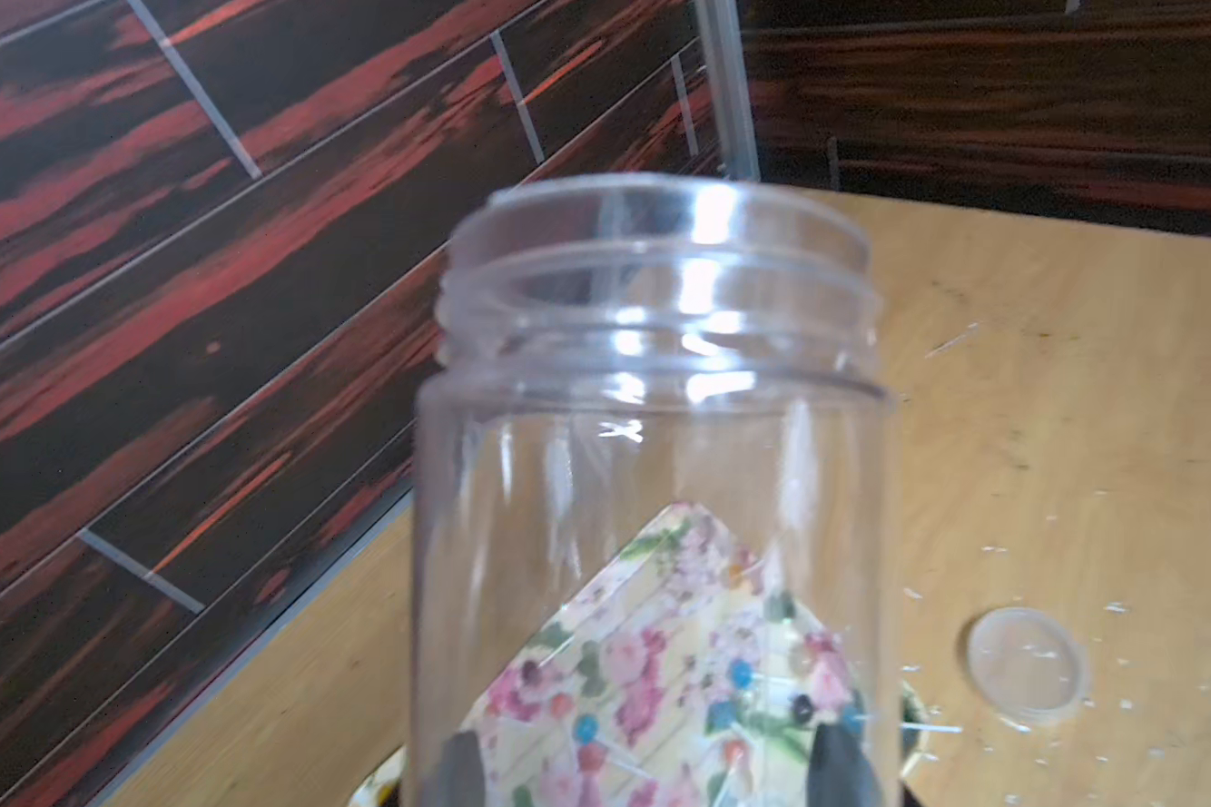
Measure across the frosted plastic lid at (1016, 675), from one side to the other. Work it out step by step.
Real size ≈ 5.8 cm
Edge pixels: (991, 703), (1061, 627)
Size in the image = √((1061 - 991)² + (703 - 627)²) = 103 px
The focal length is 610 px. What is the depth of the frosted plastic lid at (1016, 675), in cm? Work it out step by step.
Depth = focal length · real size / size in the image = 610 · 5.8 / 103 = 34.3 cm
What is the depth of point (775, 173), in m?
0.78
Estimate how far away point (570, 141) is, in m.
0.61
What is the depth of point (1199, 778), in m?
0.28
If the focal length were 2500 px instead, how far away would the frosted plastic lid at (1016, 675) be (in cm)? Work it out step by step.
Depth = focal length · real size / size in the image = 2500 · 5.8 / 103 = 140.8 cm
